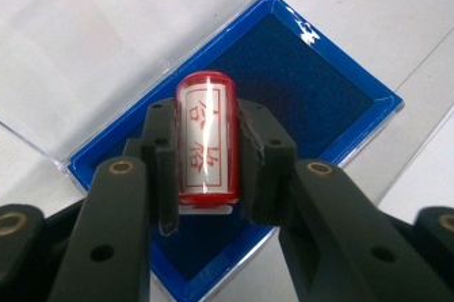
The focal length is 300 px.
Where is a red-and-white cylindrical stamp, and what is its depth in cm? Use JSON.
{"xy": [206, 127], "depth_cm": 10.0}
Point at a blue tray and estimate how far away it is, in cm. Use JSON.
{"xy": [293, 73], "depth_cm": 13.9}
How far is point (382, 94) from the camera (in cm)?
13.3
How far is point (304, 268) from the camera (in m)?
0.07
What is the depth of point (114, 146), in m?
0.14
